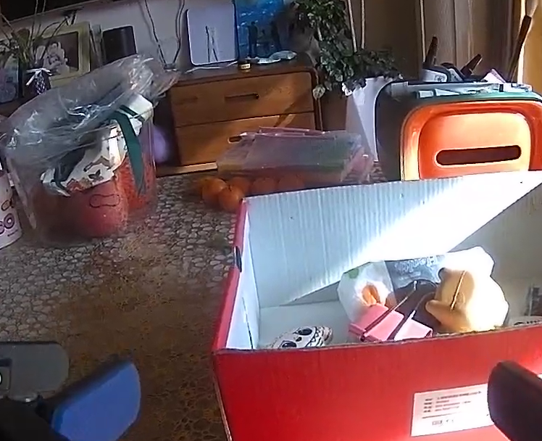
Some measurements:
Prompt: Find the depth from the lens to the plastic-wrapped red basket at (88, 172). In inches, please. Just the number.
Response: 25.2

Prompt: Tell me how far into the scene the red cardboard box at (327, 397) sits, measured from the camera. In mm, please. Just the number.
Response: 260

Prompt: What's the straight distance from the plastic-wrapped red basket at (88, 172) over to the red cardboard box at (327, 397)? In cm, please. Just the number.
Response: 48.1

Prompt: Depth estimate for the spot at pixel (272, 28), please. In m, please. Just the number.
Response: 2.051

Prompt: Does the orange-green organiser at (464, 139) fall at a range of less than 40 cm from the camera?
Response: no

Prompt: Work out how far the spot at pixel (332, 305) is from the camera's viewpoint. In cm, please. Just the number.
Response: 46.9

